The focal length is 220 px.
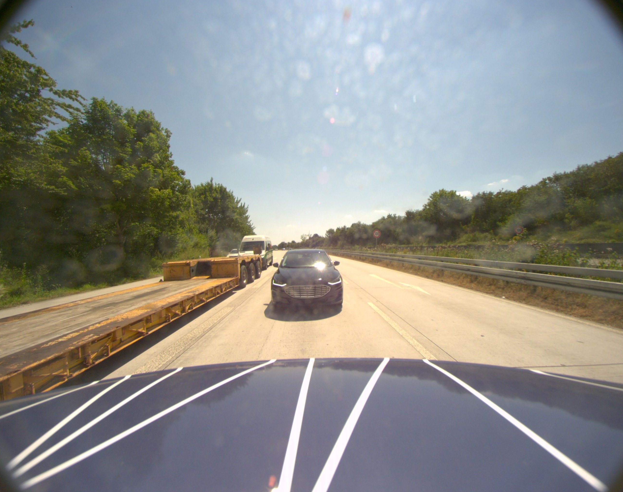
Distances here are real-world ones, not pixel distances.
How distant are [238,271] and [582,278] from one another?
9.24 meters

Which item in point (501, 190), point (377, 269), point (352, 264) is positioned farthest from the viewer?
point (501, 190)

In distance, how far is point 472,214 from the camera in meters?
31.4

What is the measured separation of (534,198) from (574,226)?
4288 mm

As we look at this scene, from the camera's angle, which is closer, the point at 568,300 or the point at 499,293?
the point at 568,300

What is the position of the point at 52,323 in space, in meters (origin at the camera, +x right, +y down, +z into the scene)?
(-4.52, 1.35, 3.85)

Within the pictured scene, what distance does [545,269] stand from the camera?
6290 mm

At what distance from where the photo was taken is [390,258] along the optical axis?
15060 mm

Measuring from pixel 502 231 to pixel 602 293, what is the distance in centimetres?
2690

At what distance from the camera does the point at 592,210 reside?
709 inches

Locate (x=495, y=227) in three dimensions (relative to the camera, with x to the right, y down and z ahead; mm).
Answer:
(22205, -2225, 26494)

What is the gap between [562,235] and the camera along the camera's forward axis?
1876cm

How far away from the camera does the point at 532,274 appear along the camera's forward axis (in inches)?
229

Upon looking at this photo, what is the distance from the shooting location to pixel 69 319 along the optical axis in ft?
13.1

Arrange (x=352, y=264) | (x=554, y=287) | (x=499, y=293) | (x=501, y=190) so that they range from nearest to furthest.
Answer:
(x=554, y=287) → (x=499, y=293) → (x=352, y=264) → (x=501, y=190)

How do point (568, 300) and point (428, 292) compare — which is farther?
point (428, 292)

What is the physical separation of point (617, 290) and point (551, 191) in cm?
2451

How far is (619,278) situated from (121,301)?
462 inches

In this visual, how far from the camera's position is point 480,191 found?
96.3 ft

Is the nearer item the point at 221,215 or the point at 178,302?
the point at 178,302

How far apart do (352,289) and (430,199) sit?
3615cm

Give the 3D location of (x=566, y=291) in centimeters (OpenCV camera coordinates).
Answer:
(567, 101, 486)

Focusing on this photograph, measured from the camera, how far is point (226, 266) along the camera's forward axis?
7925mm
